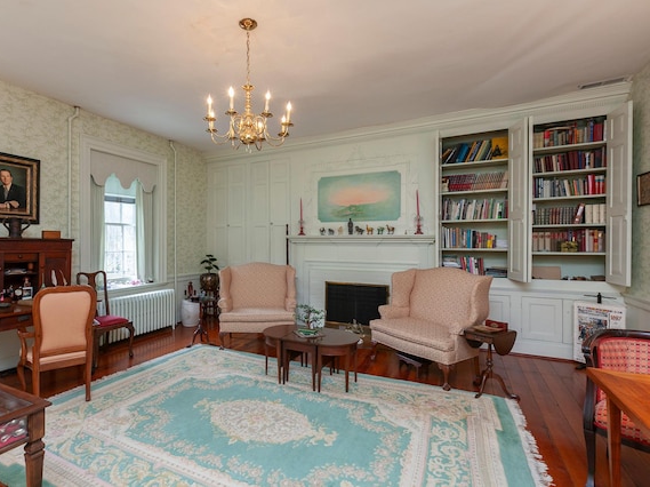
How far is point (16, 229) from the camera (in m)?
3.398
